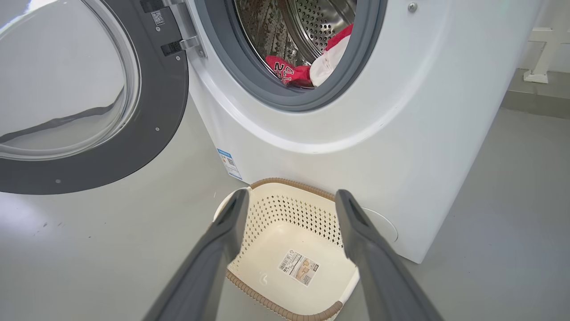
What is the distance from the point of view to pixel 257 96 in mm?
414

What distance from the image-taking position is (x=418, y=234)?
13.73 inches

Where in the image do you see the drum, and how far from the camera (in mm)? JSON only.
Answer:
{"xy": [320, 22], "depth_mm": 541}

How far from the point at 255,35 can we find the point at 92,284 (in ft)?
2.34

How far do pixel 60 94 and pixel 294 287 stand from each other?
1.723 ft

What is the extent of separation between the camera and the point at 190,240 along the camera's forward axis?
56.4 cm

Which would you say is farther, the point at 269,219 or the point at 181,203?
the point at 181,203

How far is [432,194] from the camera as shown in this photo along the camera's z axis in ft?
0.94

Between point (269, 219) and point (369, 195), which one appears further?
point (269, 219)

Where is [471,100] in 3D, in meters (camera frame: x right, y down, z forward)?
(0.178, -0.058, 0.200)

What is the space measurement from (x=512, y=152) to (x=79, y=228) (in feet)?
4.40

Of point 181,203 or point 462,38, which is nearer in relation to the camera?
point 462,38

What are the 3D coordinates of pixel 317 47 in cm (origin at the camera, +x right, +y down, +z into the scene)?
(8.9, -30.0, 56.7)

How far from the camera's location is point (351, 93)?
293 mm

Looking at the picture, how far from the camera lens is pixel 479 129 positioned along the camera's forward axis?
0.21 meters

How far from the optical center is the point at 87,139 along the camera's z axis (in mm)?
384

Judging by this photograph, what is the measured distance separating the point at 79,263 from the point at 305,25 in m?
0.89

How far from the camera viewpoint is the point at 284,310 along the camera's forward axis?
0.994ft
